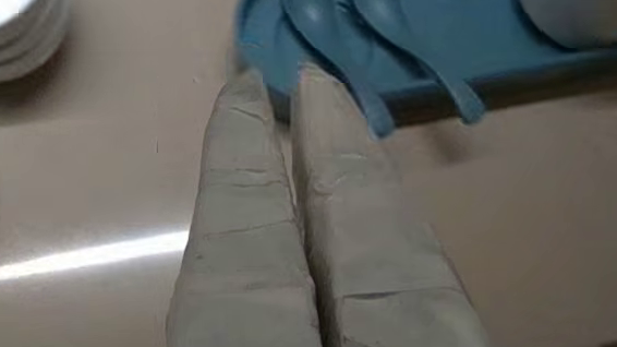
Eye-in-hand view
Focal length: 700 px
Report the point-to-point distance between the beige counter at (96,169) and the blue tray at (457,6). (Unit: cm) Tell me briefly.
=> About 29.5 centimeters, straight-line.
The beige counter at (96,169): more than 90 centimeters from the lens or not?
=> No
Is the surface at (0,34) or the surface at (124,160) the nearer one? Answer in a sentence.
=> The surface at (0,34) is nearer the lens.
